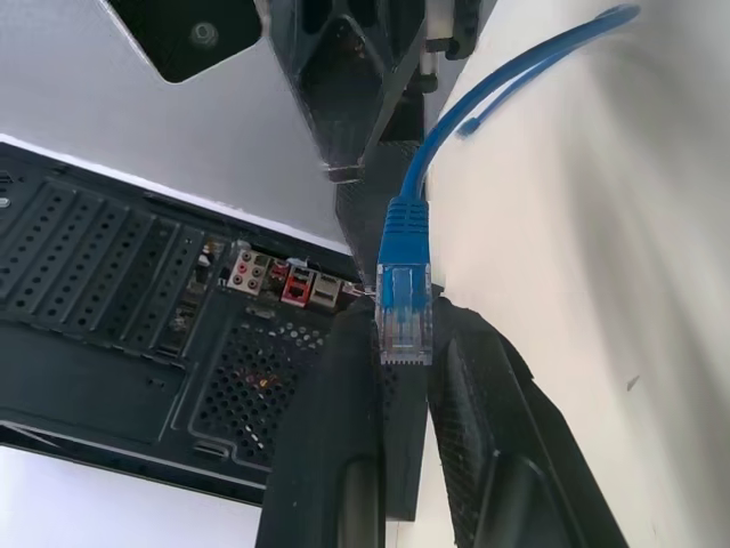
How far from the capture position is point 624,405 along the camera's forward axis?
0.157 meters

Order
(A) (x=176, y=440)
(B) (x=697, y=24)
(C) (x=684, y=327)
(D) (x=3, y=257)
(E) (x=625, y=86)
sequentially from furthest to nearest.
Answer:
(D) (x=3, y=257), (A) (x=176, y=440), (E) (x=625, y=86), (B) (x=697, y=24), (C) (x=684, y=327)

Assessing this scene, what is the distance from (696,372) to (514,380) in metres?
0.100

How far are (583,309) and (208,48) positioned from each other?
0.174 meters

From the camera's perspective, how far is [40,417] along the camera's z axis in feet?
0.936

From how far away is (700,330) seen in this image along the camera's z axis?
5.35 inches

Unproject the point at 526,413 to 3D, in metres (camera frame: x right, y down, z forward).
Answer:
(0.023, 0.020, 0.064)

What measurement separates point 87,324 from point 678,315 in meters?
0.347

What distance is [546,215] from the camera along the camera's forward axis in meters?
0.248

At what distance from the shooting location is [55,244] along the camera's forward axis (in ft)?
1.160

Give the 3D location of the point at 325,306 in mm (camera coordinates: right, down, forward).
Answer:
(-32, 24, 366)

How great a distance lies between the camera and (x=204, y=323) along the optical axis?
33.2cm

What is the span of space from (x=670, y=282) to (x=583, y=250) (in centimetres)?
5.6

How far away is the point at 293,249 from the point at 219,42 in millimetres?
257

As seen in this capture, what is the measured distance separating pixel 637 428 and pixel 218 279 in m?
0.295

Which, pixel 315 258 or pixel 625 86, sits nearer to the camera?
pixel 625 86

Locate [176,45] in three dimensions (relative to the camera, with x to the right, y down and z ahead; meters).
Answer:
(-0.053, -0.064, 0.124)

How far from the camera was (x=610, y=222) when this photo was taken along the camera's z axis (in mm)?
192

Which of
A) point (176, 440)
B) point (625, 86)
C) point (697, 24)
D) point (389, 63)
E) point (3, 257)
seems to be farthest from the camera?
point (3, 257)

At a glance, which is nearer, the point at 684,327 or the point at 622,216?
the point at 684,327

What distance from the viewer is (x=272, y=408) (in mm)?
315

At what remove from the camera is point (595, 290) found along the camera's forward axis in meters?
0.189

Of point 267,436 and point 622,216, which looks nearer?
point 622,216
